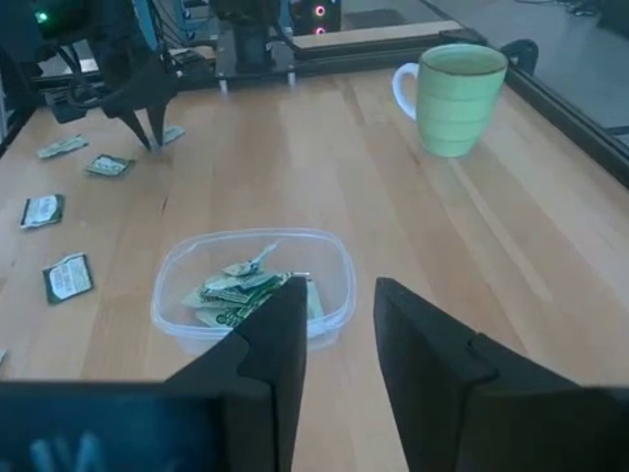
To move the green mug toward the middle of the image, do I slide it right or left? Left.
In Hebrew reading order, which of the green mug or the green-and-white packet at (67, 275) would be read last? The green-and-white packet.
